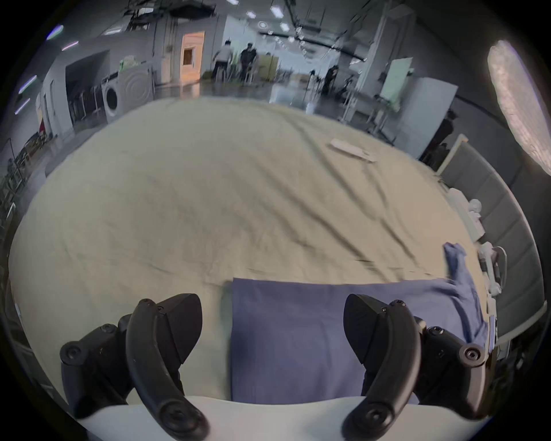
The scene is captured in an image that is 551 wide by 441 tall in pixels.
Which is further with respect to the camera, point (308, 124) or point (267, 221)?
point (308, 124)

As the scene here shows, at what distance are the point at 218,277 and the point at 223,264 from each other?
0.59 inches

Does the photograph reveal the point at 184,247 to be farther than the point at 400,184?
No

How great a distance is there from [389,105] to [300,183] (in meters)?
3.628

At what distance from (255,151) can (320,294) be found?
0.286 meters

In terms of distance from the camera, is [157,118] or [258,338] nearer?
[258,338]

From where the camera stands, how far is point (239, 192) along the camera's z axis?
0.232 m

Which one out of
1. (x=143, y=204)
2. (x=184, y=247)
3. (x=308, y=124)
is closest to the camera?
(x=184, y=247)

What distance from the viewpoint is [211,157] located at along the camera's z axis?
0.913 feet

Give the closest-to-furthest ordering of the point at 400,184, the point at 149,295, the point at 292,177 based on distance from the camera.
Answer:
the point at 149,295 < the point at 292,177 < the point at 400,184

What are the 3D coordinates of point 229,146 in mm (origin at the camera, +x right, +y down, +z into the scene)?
(-97, -158, 313)

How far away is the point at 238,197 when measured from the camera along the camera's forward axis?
226 mm

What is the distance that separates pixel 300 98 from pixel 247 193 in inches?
180.55

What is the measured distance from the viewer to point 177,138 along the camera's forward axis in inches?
12.29

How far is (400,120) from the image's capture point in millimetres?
2354

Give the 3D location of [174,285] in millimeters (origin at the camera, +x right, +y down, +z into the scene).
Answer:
(-102, 65, 136)

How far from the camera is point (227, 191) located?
22.9 centimetres

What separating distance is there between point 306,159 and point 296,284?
266mm

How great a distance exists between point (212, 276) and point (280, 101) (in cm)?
366.8

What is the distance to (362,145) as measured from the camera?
1.693ft

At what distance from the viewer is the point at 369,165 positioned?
0.404m

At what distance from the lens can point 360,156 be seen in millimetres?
426

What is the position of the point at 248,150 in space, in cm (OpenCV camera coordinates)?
(-5.7, -14.7, 31.4)
